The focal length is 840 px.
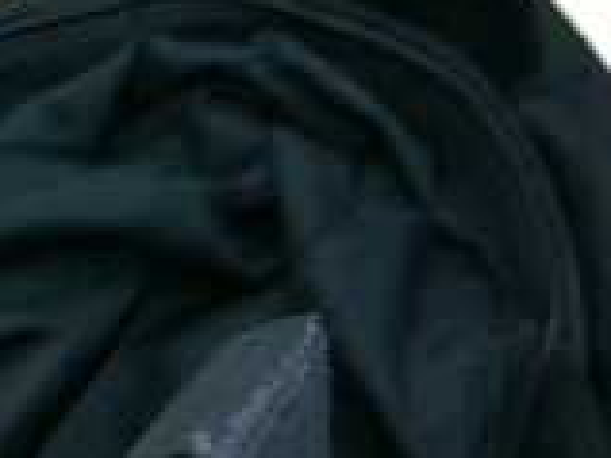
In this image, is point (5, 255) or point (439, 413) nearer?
point (439, 413)

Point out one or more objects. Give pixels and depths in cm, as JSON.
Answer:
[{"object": "cap", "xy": [267, 244], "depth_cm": 21.8}]

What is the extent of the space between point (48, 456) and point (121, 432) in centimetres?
1.6

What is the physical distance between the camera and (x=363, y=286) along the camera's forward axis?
195mm

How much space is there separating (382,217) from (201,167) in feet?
0.169

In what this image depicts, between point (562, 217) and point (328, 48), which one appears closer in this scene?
point (562, 217)

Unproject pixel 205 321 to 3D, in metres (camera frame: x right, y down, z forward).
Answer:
(-0.024, 0.023, 0.217)

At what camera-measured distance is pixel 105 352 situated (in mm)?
214

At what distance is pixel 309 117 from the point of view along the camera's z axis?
0.227 m

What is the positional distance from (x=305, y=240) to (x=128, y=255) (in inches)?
1.69

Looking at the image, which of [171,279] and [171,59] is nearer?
[171,279]

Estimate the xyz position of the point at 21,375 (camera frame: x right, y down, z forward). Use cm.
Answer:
(-6.3, 3.4, 20.9)

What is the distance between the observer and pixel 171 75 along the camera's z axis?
0.240 meters

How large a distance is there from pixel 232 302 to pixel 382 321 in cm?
4.4

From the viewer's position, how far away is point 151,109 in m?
0.244

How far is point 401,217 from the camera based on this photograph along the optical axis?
208 mm

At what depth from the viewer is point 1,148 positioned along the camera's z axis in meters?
0.233

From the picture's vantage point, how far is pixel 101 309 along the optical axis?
21.4 centimetres
